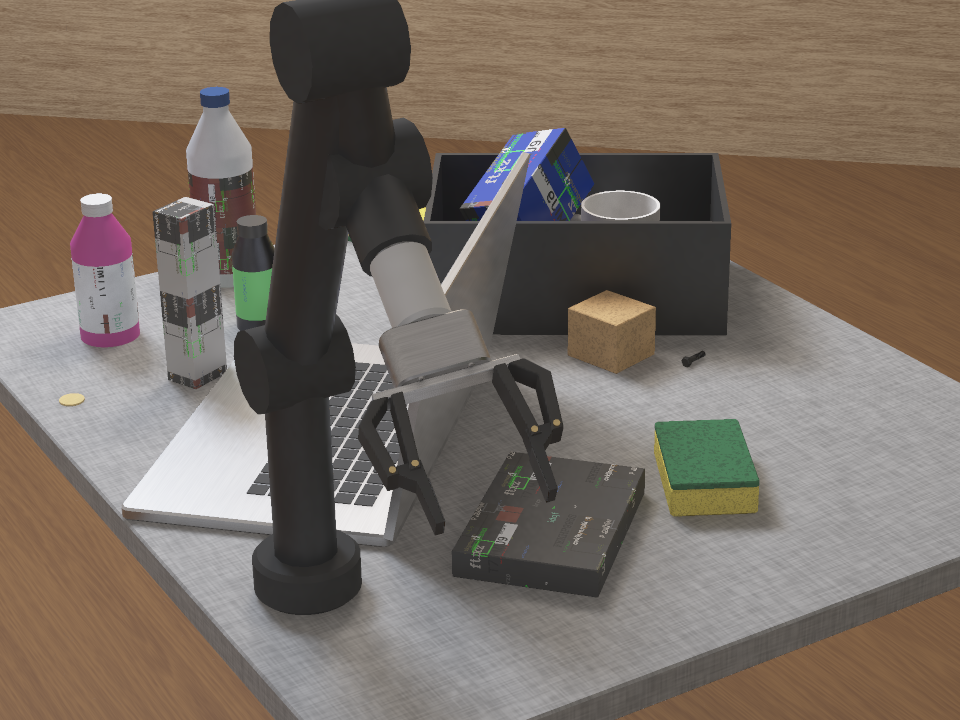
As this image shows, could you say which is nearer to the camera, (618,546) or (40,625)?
(618,546)

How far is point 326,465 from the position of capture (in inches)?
60.14

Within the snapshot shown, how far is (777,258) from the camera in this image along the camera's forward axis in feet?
13.428

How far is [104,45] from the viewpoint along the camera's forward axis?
4.859 m

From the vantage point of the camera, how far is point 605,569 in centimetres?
158.7

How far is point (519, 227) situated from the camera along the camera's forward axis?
1.961 metres

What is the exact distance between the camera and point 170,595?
1.630 metres

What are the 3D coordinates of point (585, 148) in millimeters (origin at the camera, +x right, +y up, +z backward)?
(247, 495, -4702)

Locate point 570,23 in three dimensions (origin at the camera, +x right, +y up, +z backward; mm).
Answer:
(207, 769, -4592)

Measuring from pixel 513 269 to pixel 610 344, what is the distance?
13.3 centimetres

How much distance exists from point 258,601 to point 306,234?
0.340 meters

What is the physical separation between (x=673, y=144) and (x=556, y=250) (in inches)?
108.29

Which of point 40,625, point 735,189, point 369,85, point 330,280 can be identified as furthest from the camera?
point 735,189

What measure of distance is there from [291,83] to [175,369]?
2.197 ft

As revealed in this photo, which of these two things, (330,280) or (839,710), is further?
(839,710)

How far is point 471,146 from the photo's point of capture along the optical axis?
15.507 ft

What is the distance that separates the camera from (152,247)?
4198 millimetres
